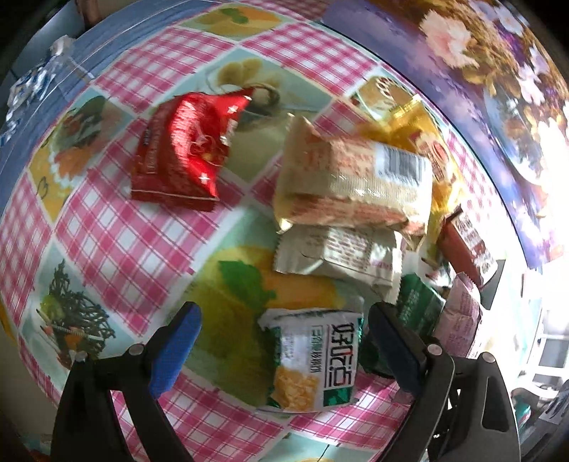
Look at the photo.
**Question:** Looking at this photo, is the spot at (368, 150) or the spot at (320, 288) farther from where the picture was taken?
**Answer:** spot at (320, 288)

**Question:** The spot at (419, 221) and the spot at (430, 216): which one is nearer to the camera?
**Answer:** spot at (419, 221)

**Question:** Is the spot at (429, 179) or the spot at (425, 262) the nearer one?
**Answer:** spot at (429, 179)

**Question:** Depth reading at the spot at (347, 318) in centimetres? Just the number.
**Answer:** 11.4

